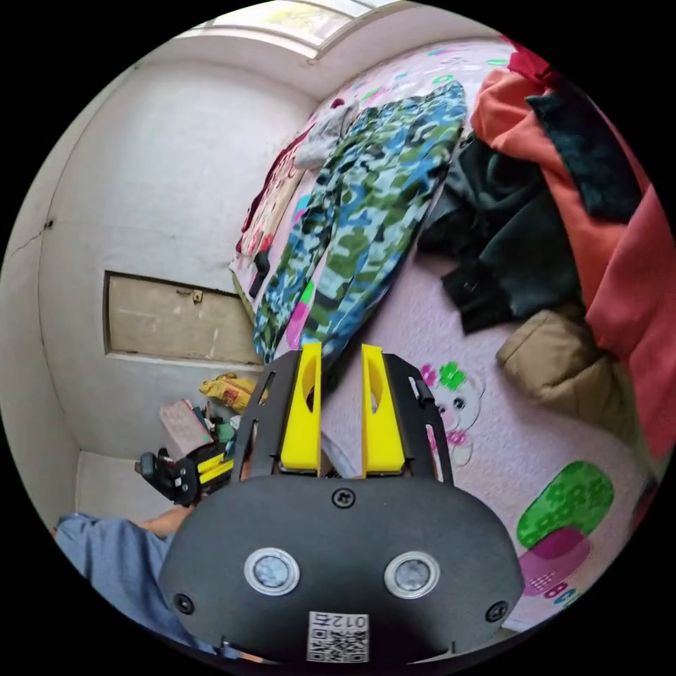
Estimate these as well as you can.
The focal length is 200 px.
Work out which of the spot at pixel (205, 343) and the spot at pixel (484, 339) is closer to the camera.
the spot at pixel (484, 339)
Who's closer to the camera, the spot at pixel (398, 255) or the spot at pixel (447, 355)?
the spot at pixel (447, 355)
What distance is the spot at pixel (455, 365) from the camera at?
26.8 cm
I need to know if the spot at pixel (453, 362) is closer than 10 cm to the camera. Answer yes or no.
no
